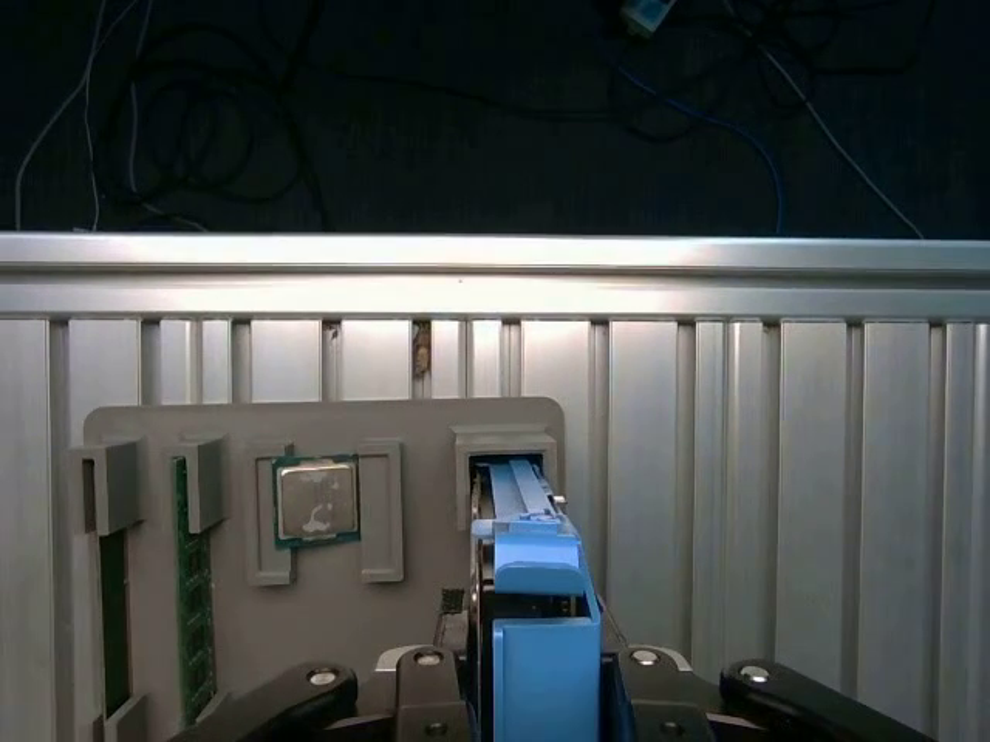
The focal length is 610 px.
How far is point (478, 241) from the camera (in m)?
0.274
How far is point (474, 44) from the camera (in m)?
1.085
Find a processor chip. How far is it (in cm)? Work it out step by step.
Pixel: (314, 487)
Opposite edges: (314, 460), (318, 543)
Apparent size = √((318 − 314)² + (543 − 460)²) = 83 px
Real size ≈ 3.6 cm
Distance from the camera = focal length × real size ÷ apparent size = 610 × 3.6 ÷ 83 = 26.5 cm
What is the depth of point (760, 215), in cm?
111.6
